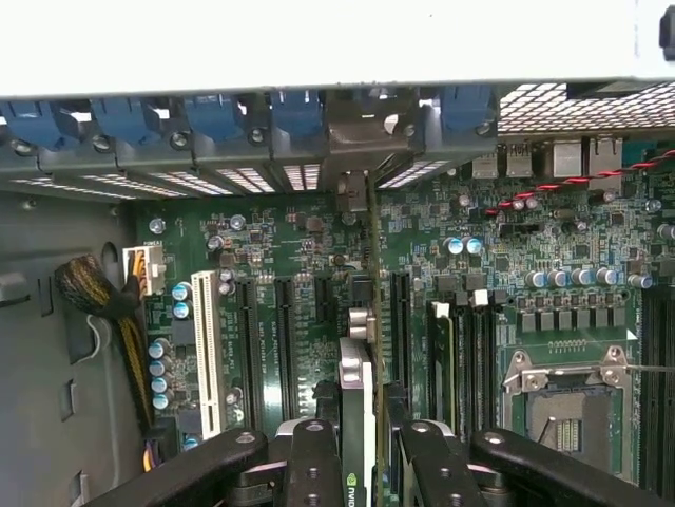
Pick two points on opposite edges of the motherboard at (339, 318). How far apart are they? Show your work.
Actual span ≈ 28.1 cm
Edge pixels: (145, 314), (644, 325)
Span in pixels = √((644 - 145)² + (325 - 314)²) = 499 px
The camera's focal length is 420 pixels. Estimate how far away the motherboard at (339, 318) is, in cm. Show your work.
Distance = focal length · actual span / span in pixels = 420 · 28.1 / 499 = 23.7 cm
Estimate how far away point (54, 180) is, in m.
0.125
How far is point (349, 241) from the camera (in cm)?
22.5
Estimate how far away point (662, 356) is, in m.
0.237
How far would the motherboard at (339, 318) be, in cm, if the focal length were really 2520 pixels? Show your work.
Distance = focal length · actual span / span in pixels = 2520 · 28.1 / 499 = 141.9 cm
